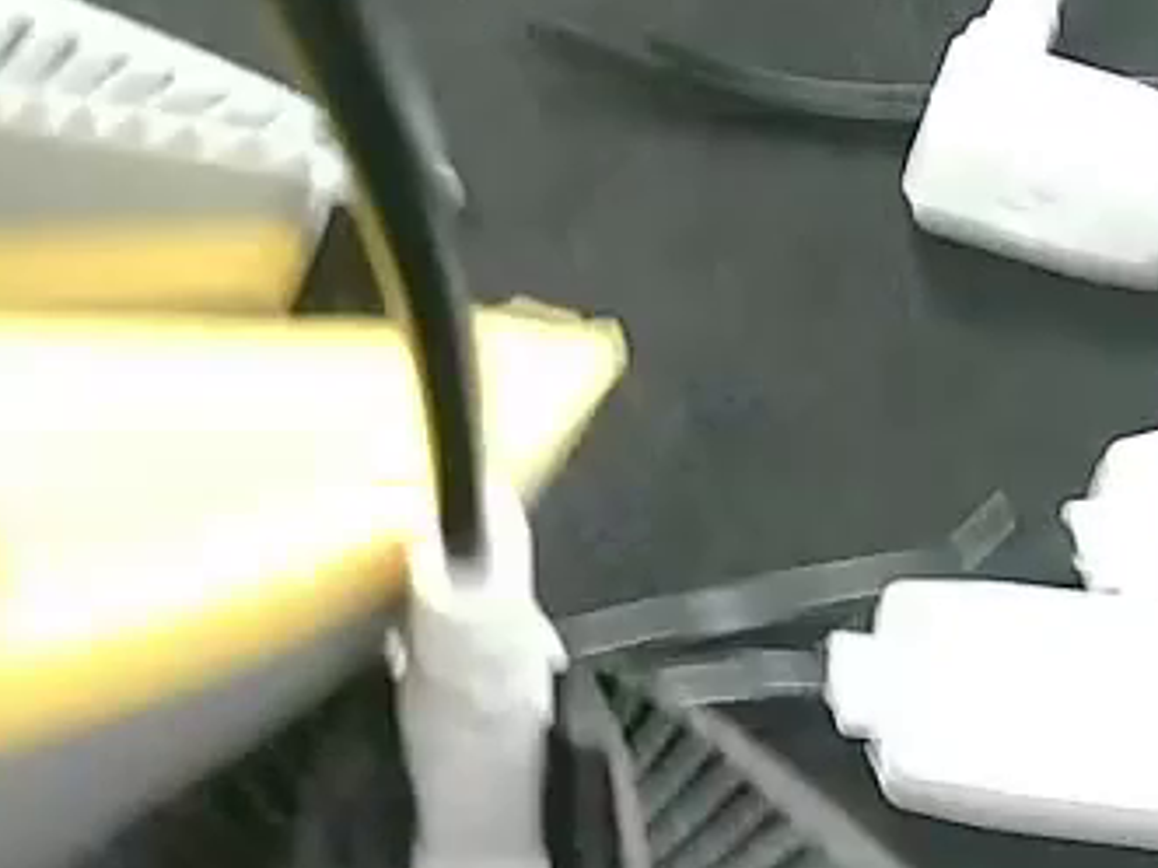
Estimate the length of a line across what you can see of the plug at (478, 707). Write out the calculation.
Physical size: about 1.2 cm
Edges: (397, 707), (554, 707)
Apparent size = 554 - 397 = 157 px
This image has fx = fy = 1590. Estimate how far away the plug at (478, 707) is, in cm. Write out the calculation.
Depth = focal length * physical size / apparent size = 1590 * 1.2 / 157 = 12.2 cm
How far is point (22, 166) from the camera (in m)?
0.118
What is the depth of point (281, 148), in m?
0.128
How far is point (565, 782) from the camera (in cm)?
12.1
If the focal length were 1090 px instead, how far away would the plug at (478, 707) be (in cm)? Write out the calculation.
Depth = focal length * physical size / apparent size = 1090 * 1.2 / 157 = 8.3 cm
